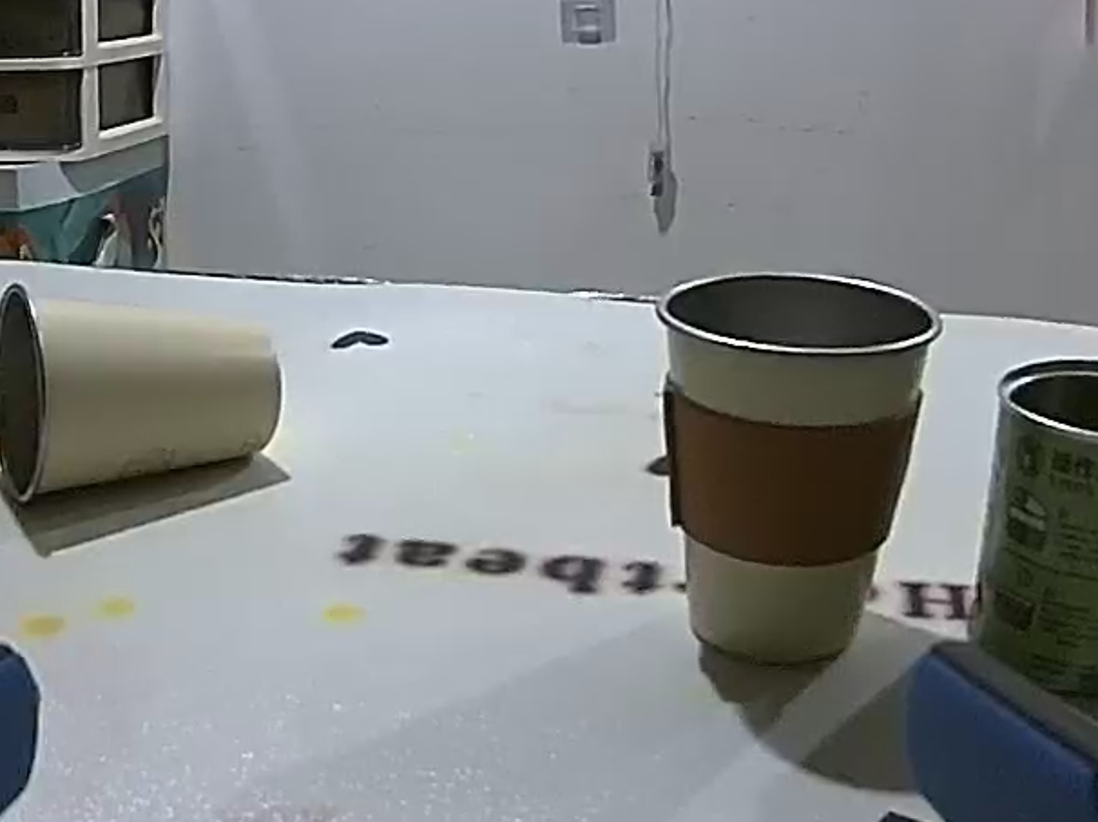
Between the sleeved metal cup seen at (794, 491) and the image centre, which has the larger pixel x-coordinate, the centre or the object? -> the object
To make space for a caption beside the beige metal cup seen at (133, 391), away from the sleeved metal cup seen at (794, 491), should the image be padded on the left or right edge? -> left
